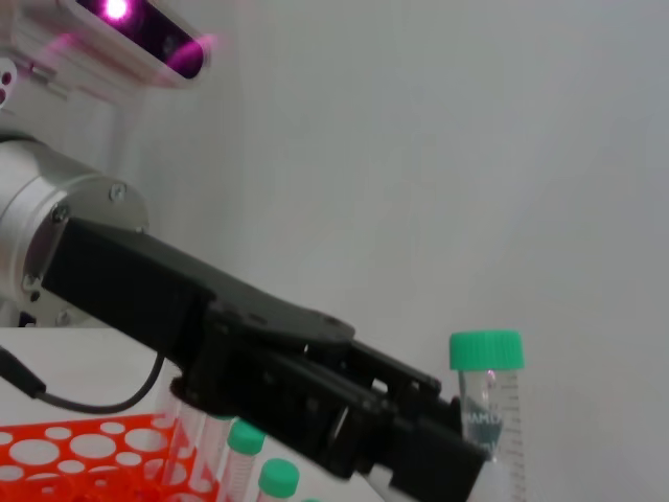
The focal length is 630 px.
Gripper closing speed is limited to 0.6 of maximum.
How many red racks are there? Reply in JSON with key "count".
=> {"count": 1}
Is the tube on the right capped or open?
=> Capped
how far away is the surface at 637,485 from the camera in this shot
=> 39.5cm
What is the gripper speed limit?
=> 0.6 of maximum
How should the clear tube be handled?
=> Grip gently and keep it upright
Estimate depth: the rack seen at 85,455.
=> 45.7cm
